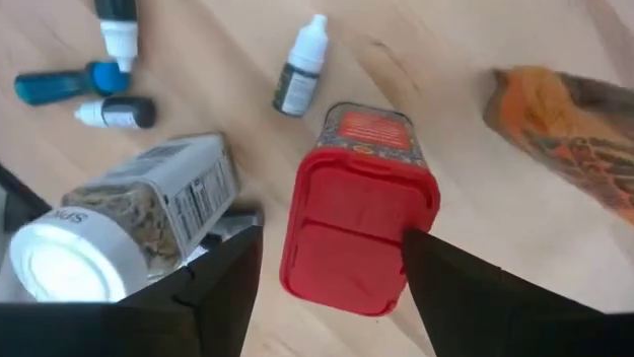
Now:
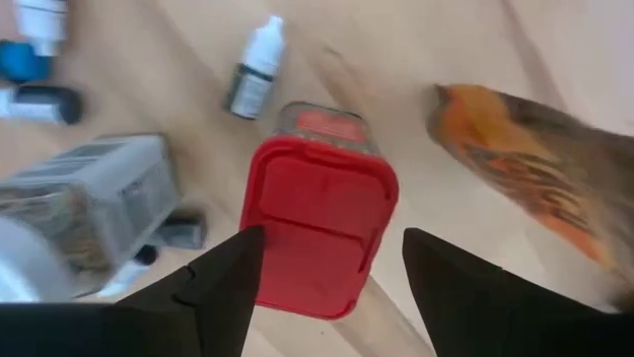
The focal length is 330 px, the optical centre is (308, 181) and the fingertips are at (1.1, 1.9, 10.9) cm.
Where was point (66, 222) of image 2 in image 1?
[142, 215]
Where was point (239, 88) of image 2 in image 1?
[287, 88]
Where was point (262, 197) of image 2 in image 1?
[307, 204]
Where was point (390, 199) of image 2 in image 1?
[431, 207]
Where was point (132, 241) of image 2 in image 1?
[196, 231]
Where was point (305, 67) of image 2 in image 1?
[351, 61]
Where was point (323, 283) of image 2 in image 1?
[364, 283]
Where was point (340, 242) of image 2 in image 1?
[381, 247]
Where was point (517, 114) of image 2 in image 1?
[582, 96]
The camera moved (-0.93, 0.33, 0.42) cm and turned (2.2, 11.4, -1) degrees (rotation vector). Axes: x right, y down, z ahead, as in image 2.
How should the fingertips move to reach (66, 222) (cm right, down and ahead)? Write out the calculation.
Match in image 1: (142, 215)
Lens distortion: small, but the point shifts too little to triangulate reliably
Depth ~ 10.7 cm
Right of the camera ~ -8.0 cm
Down from the camera ~ 1.3 cm
From the fingertips = (right, down, depth) - fingertips = (-8.0, 1.3, 10.7) - (1.1, 1.9, 10.9) = (-9.1, -0.6, -0.2) cm
Between the fingers? no
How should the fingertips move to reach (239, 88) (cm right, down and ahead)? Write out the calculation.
Match in image 1: (287, 88)
Lens distortion: small
Corrected for the turn = (287, 88) rotated by (-2.2, -11.4, 1) degrees = (221, 98)
Disparity in x = 221 - 239 = -18 px
Pixels from centre = 221 - 308 = -87 px
Depth = (focal length * move right - pixels from centre * move ahead) / disparity = (330 * (-0.93) - (-87) * 0.42) / (-18) = (-306.9 - (-36.54)) / (-18) = -270.36 / (-18) = 15.0 cm
Right of the camera = (x - centre x) * depth / focal length = (239 - 308) * 15.0 / 330 = -3.1 cm
Down from the camera = (y - centre y) * depth / focal length = (88 - 181) * 15.0 / 330 = -4.2 cm
From the fingertips = (right, down, depth) - fingertips = (-3.1, -4.2, 15.0) - (1.1, 1.9, 10.9) = (-4.2, -6.1, 4.1) cm
Between the fingers? no
